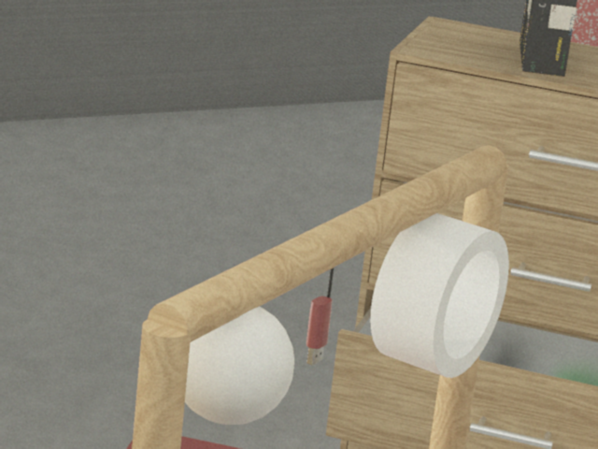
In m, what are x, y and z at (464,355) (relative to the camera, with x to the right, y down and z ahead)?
(0.112, 0.089, 1.327)

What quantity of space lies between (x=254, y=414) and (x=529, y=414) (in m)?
1.442

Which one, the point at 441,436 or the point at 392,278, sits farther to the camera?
the point at 441,436

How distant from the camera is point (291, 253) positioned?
1.163m

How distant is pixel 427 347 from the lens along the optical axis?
1.282m

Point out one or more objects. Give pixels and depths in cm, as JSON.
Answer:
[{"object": "USB stick", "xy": [318, 328], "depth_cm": 122.7}]

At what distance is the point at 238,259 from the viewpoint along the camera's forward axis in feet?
13.387

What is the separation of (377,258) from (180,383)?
1613 mm

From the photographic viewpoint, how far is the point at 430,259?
4.197 feet

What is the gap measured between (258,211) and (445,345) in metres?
3.024

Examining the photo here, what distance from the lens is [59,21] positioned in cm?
471.2

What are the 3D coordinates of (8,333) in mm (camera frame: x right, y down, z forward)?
(-537, 202, 3624)

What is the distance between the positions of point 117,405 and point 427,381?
97.7cm

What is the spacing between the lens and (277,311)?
384.9cm

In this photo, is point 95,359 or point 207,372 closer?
point 207,372

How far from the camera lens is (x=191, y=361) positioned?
1.119m

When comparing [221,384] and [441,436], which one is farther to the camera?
[441,436]

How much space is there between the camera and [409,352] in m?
1.297
